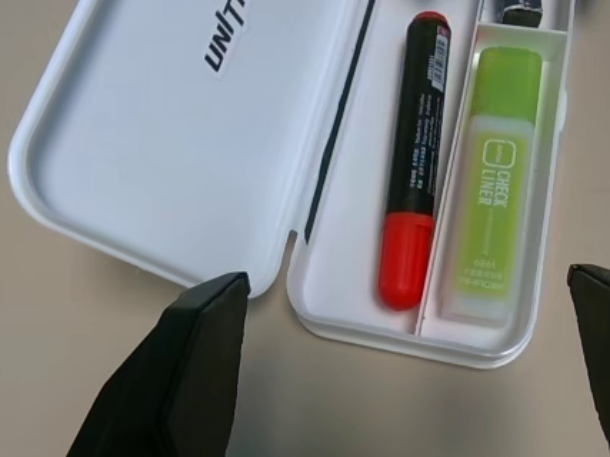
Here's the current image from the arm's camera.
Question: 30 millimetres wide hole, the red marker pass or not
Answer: yes

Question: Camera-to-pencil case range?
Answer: about 184 millimetres

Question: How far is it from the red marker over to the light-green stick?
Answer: about 31 millimetres

